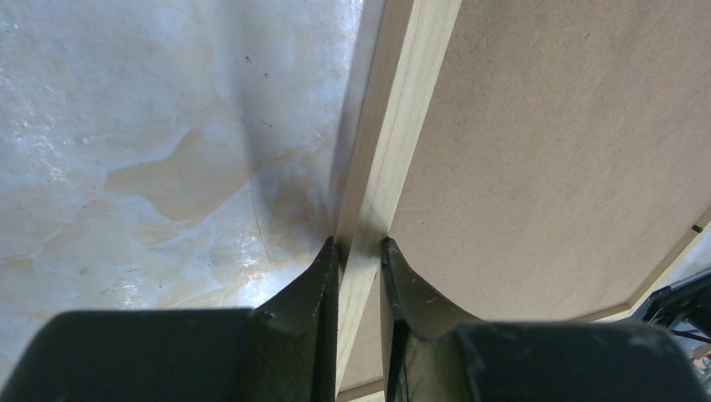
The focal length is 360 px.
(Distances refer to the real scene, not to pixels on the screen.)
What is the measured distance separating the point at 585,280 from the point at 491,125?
20.3cm

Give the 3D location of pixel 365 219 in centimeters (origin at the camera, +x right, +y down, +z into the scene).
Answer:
(0.2, 0.7, 13.4)

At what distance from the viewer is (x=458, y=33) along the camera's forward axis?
0.369 feet

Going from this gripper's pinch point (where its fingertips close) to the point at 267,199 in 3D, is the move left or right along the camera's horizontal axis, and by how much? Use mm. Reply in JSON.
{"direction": "left", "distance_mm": 33}

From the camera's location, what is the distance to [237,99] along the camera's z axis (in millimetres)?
104

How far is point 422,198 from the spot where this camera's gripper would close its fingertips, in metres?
0.03

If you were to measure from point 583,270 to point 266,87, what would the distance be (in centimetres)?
26.3

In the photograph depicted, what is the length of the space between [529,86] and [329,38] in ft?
0.26

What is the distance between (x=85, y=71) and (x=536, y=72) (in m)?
0.14

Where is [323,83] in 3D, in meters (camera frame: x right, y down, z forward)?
(-0.012, -0.036, 0.112)

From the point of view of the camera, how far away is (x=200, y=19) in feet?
0.29

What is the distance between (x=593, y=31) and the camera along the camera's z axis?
13.5 cm

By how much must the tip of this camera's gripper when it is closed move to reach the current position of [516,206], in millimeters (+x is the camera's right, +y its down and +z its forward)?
(78, -17, 32)

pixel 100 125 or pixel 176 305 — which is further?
pixel 176 305

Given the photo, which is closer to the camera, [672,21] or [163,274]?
[163,274]

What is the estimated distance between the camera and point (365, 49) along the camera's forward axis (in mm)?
111

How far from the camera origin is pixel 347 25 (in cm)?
10.5

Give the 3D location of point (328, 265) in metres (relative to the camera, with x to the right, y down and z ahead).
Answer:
(-0.010, 0.020, 0.113)

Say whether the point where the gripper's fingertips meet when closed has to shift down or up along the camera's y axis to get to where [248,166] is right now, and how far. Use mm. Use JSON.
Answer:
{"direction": "up", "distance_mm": 31}

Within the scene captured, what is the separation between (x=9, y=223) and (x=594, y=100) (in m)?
0.21

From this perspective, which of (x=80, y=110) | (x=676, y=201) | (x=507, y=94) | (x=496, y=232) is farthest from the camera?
(x=676, y=201)

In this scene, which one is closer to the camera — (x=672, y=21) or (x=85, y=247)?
(x=85, y=247)

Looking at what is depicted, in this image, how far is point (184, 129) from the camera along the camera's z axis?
0.10 meters

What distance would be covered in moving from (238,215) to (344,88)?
57 mm

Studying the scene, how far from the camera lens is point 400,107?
0.371ft

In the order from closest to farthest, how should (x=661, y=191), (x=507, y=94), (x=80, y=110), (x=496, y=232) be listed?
(x=80, y=110) → (x=507, y=94) → (x=496, y=232) → (x=661, y=191)

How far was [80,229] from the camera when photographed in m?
0.11
